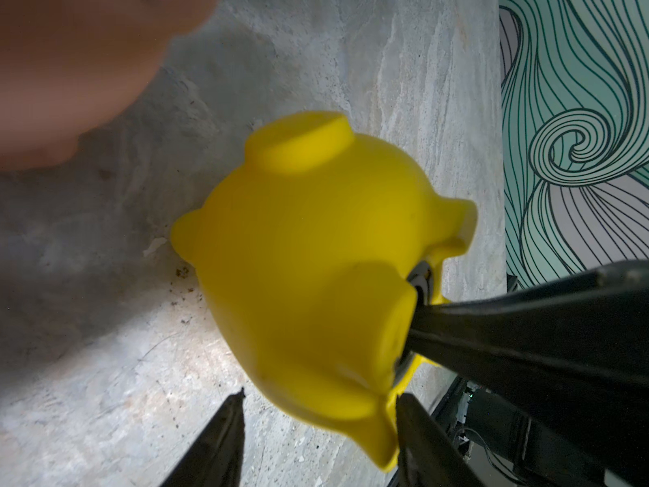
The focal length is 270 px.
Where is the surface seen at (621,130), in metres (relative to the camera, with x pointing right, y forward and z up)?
(0.449, 0.431, 0.160)

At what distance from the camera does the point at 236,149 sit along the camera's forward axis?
14.8 cm

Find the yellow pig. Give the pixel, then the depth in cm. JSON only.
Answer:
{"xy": [303, 262], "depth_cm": 8.2}

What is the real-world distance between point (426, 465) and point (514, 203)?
1.960 ft

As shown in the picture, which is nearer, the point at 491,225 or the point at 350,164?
the point at 350,164

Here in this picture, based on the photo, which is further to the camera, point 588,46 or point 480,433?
point 588,46

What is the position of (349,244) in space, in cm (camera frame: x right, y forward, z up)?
(0.7, 8.3, 0.0)

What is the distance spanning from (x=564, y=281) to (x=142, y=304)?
15.8 centimetres

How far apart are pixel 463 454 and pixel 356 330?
1.338 feet

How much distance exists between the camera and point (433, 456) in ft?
0.21

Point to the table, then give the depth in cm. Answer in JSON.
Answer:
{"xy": [37, 274], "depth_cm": 9.8}

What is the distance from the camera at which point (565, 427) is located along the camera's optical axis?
6.7cm

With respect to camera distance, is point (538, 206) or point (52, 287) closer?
point (52, 287)

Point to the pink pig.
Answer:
[29,79]

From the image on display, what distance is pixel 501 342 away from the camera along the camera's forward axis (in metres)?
0.08

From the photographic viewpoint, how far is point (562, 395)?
68 millimetres

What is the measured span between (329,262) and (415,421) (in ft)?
0.16

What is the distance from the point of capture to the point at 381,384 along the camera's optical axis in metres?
0.08

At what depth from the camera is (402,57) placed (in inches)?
9.82

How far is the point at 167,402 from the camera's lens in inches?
5.09
